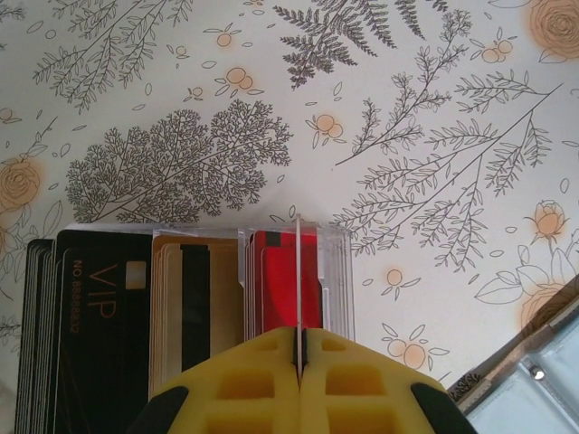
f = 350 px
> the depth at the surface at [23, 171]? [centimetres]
About 20.3 centimetres.
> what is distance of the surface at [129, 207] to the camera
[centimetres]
About 19.9 centimetres.
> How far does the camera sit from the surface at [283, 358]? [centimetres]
About 7.3 centimetres.
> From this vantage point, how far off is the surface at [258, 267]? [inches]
About 5.7 inches.
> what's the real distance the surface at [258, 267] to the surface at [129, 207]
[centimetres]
About 9.8 centimetres.
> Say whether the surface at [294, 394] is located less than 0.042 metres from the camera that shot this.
Nope.
